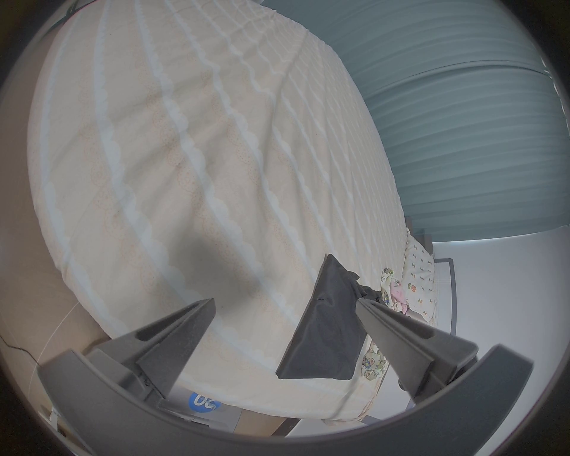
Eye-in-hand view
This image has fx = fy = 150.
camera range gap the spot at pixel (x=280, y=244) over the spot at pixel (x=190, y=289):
8.4 cm
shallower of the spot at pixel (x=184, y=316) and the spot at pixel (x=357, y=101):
The spot at pixel (x=184, y=316)
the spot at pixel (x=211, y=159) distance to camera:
14.8 cm
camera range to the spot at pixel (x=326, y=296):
23.7 cm
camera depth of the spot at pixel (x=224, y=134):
15.8 cm
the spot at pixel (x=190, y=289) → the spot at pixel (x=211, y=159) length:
13.4 cm
